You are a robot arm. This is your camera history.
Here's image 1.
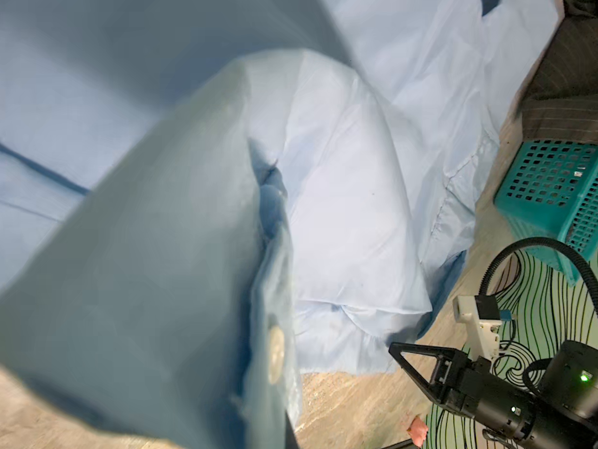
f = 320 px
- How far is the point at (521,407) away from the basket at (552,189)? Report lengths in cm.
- Roughly 28.7 centimeters
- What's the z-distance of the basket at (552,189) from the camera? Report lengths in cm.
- Roughly 50.9 centimeters
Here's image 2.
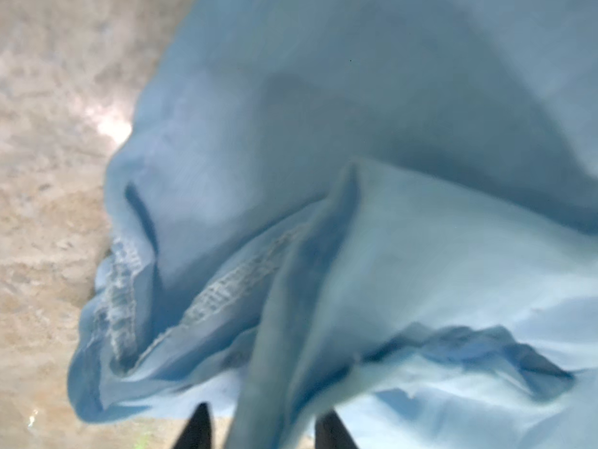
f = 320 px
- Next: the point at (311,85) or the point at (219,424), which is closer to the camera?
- The point at (311,85)
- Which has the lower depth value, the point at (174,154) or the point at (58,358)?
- The point at (174,154)
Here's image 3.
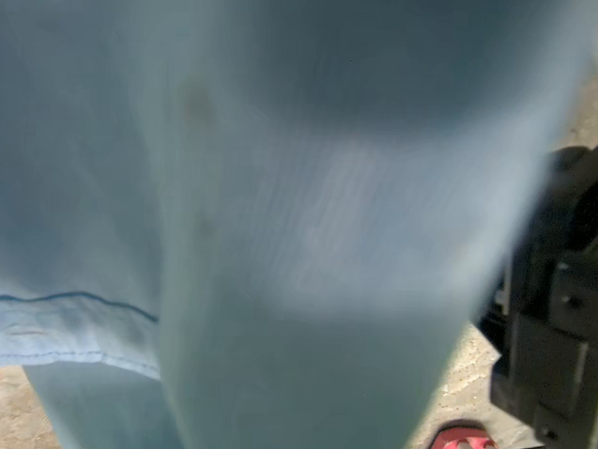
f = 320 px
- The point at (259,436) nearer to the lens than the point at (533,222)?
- Yes
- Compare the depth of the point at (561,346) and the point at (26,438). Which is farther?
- The point at (26,438)
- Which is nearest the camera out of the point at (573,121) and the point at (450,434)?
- The point at (573,121)
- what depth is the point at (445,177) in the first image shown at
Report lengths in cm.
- Roughly 41.9 centimeters
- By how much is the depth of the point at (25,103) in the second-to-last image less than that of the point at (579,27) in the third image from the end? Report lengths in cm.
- 43.4 centimeters
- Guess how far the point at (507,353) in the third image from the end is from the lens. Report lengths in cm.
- Roughly 78.5 centimeters
